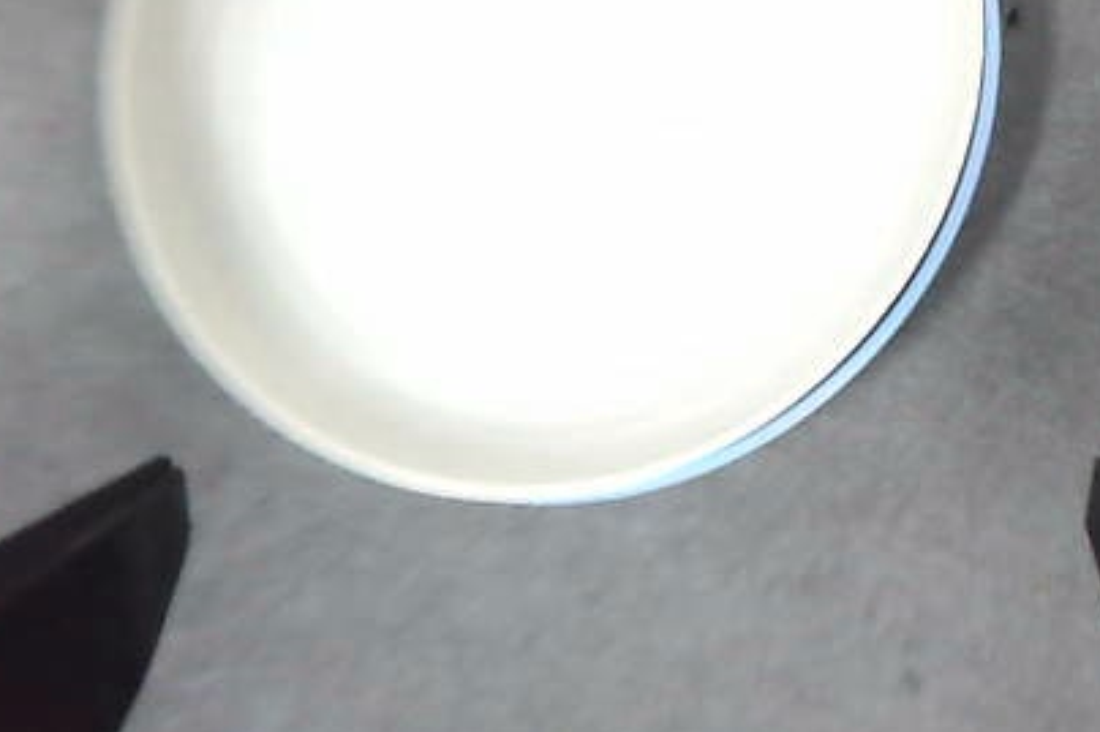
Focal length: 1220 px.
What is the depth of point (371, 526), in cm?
30.7
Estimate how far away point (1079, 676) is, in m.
0.257
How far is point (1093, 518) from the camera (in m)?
0.123
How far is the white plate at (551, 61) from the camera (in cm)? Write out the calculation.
Real span ~ 22.0 cm
Opposite edges: (104, 59), (995, 59)
Span in pixels = 995 - 104 = 891 px
Depth = focal length * real span / span in pixels = 1220 * 22.0 / 891 = 30.1 cm
